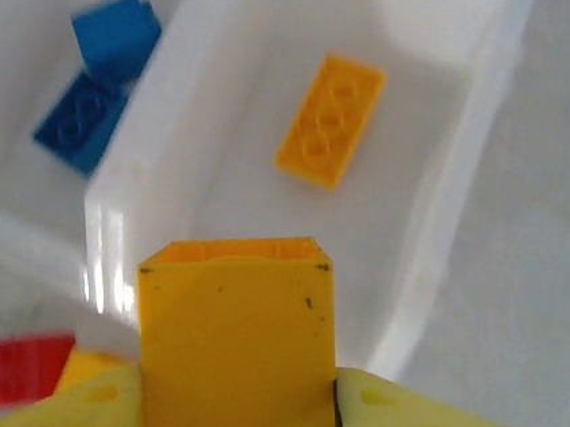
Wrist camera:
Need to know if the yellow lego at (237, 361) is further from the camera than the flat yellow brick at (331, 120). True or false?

False.

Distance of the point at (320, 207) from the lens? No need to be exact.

About 268 millimeters.

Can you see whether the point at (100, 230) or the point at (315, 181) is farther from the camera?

The point at (315, 181).

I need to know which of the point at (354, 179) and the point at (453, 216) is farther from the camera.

The point at (354, 179).

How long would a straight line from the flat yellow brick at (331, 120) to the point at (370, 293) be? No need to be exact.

About 85 millimeters.

